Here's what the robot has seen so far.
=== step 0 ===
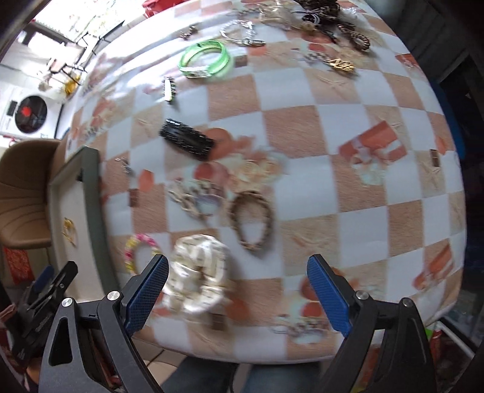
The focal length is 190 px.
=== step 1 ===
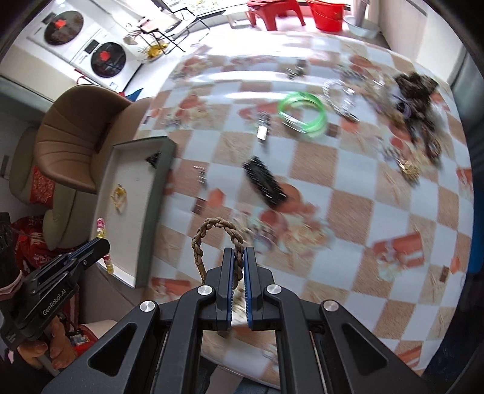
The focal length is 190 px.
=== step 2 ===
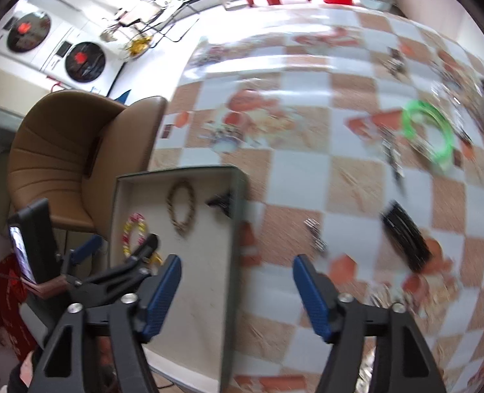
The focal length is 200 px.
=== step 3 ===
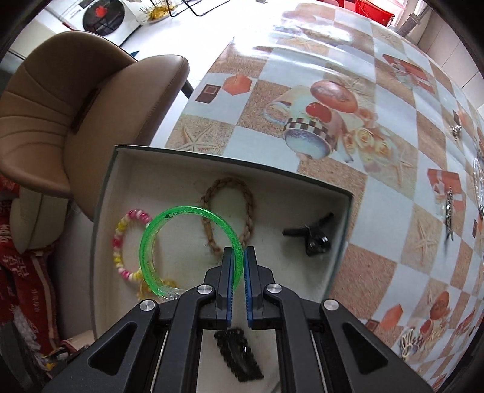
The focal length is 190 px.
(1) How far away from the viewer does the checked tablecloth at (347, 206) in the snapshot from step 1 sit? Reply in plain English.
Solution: From the lens, the checked tablecloth at (347, 206) in the snapshot from step 1 is about 22.3 centimeters away.
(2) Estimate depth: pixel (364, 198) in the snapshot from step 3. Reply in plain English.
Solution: The depth of pixel (364, 198) in the snapshot from step 3 is 13.9 centimeters.
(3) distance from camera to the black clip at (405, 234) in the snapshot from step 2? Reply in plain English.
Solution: The camera depth at the black clip at (405, 234) in the snapshot from step 2 is 15.2 centimeters.
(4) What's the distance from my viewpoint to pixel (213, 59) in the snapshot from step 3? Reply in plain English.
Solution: Seen from the camera, pixel (213, 59) in the snapshot from step 3 lies at a depth of 83.9 centimeters.
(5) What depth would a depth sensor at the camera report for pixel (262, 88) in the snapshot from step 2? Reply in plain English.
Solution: As far as I can tell, pixel (262, 88) in the snapshot from step 2 is 25.3 centimeters from the camera.
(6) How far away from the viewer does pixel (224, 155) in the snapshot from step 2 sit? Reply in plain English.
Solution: From where the picture was taken, pixel (224, 155) in the snapshot from step 2 is about 25.5 centimeters away.
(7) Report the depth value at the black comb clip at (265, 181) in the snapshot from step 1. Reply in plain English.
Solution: The estimated depth of the black comb clip at (265, 181) in the snapshot from step 1 from the camera is 26.2 centimeters.
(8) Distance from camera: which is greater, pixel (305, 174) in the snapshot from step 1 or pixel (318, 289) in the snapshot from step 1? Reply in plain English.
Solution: Of pixel (305, 174) in the snapshot from step 1 and pixel (318, 289) in the snapshot from step 1, the more distant from the viewpoint is pixel (305, 174) in the snapshot from step 1.
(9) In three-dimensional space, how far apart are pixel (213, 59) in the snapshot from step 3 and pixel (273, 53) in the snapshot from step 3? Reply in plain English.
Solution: Taking depth into account, pixel (213, 59) in the snapshot from step 3 and pixel (273, 53) in the snapshot from step 3 are 97.6 centimeters apart.
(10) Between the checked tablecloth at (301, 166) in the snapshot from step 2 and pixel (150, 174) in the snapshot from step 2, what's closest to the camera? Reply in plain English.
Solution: Of the checked tablecloth at (301, 166) in the snapshot from step 2 and pixel (150, 174) in the snapshot from step 2, nearest the camera position is the checked tablecloth at (301, 166) in the snapshot from step 2.
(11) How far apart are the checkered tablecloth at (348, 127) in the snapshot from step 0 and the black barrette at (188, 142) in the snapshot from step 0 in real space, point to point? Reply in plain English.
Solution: The distance from the checkered tablecloth at (348, 127) in the snapshot from step 0 to the black barrette at (188, 142) in the snapshot from step 0 is 19.3 centimeters.
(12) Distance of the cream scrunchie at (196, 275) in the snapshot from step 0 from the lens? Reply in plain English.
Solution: The cream scrunchie at (196, 275) in the snapshot from step 0 lies at roughly 19.0 centimeters from the camera.
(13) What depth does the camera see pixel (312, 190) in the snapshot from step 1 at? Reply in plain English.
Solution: The z-distance from the camera to pixel (312, 190) in the snapshot from step 1 is 24.4 centimeters.
